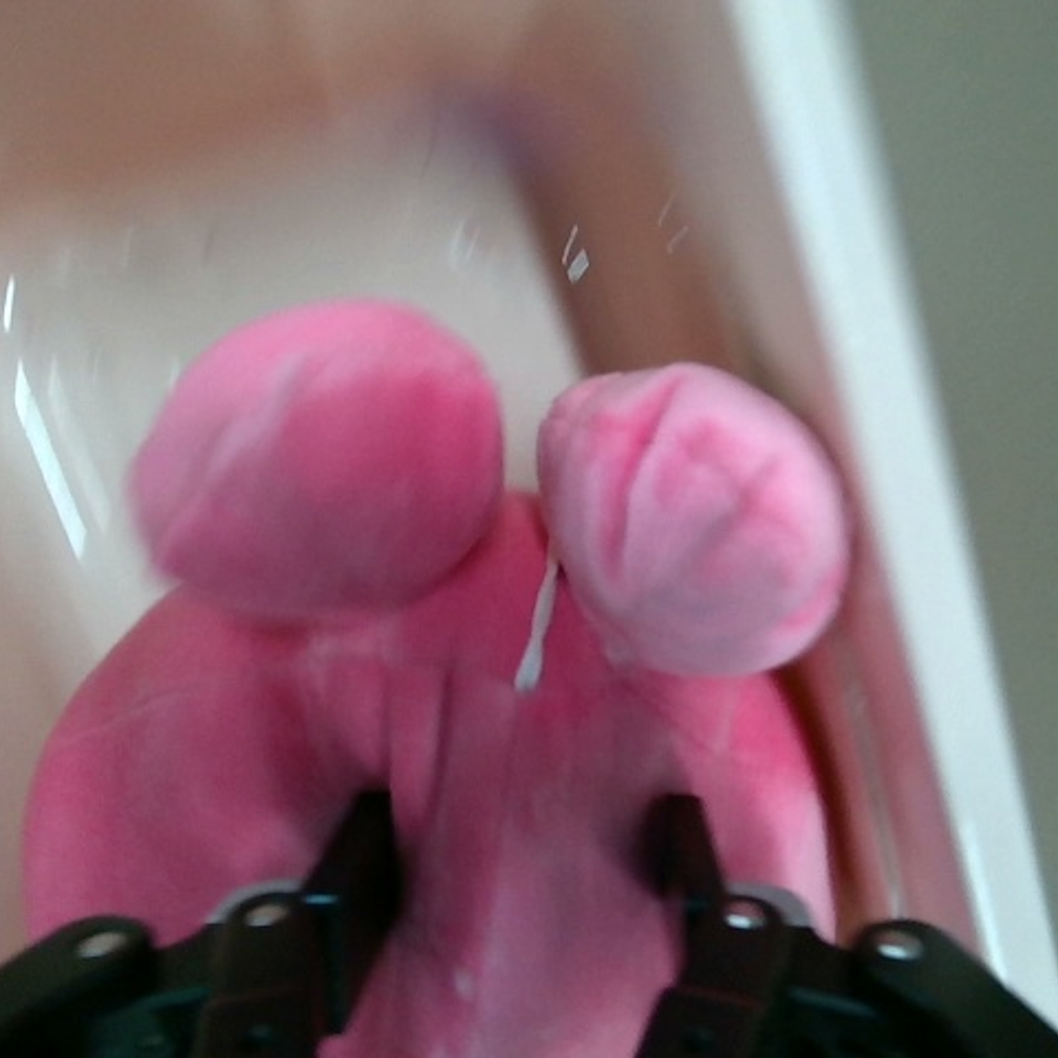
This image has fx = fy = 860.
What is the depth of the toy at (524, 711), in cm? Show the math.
Real size ≈ 13.4 cm
Edges: (132, 632), (810, 770)
Size in the image = √((810 - 132)² + (770 - 632)²) = 692 px
Distance = focal length × real size / size in the image = 860 × 13.4 / 692 = 16.7 cm
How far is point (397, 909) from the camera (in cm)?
15.1
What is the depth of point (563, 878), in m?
0.148
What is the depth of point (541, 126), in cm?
23.2
